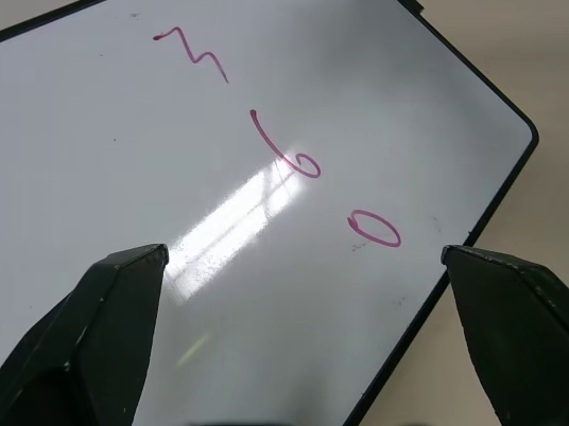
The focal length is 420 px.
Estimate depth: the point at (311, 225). ~17.8 cm.
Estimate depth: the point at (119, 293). ~7.2 cm.
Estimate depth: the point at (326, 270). ~16.8 cm.
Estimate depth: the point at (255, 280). ~15.6 cm.
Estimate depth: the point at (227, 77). ~20.0 cm.
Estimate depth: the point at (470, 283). ~9.4 cm.
